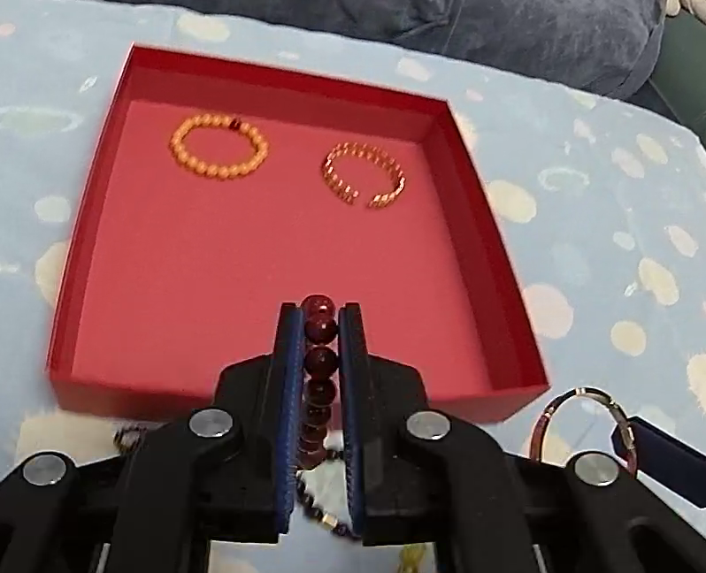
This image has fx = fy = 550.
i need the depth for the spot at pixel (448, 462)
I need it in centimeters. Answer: Around 8 cm.
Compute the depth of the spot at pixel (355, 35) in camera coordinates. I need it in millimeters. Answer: Estimated at 907 mm.
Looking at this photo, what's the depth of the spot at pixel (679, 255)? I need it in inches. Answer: Close to 19 in.
